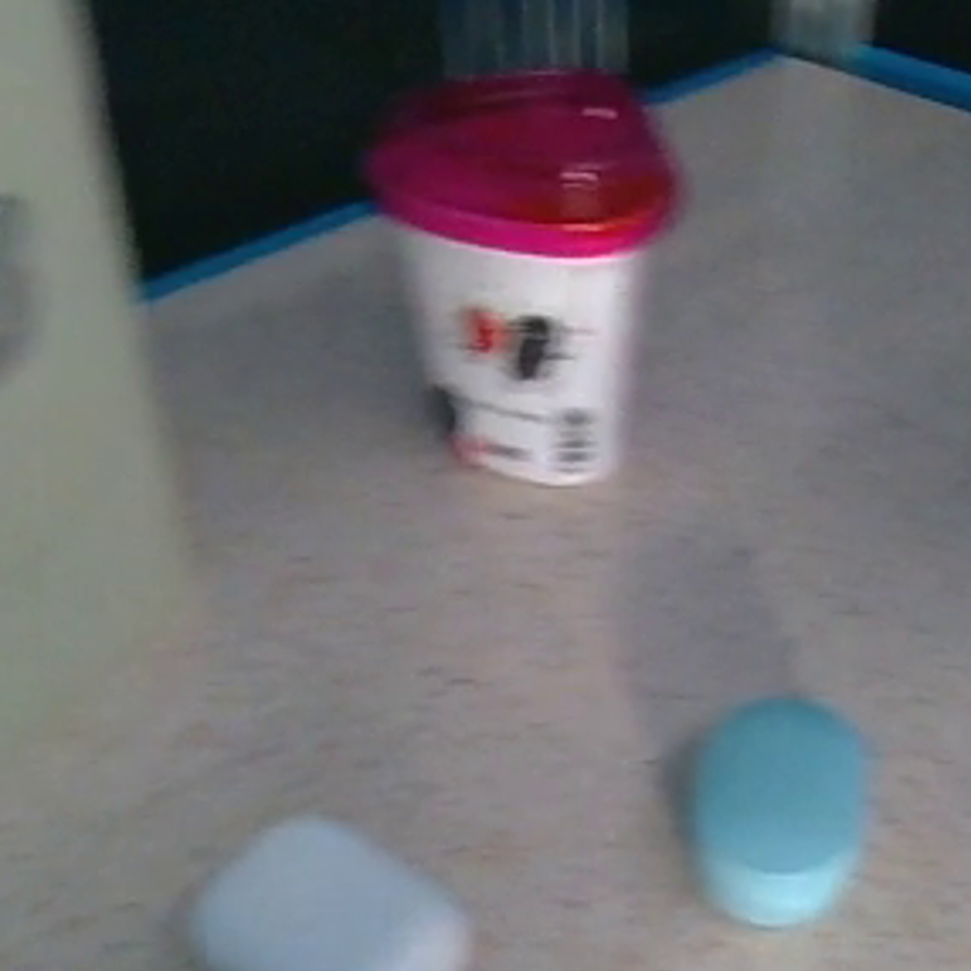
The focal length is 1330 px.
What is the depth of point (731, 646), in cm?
39.1
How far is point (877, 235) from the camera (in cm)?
60.1
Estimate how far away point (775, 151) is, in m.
0.68
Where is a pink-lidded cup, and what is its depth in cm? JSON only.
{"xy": [524, 188], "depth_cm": 37.7}
